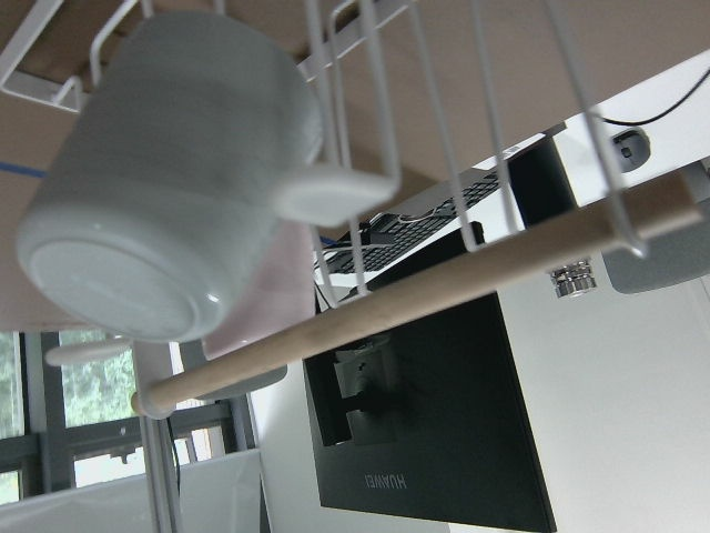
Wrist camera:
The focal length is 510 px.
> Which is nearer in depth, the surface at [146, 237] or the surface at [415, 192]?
surface at [146, 237]
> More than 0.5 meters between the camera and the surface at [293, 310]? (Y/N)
N.
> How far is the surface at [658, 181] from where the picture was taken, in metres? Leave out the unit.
0.120
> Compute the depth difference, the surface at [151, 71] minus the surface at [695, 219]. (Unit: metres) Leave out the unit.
0.022
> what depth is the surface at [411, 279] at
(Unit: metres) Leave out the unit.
0.162
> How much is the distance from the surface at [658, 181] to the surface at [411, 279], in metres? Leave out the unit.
0.072
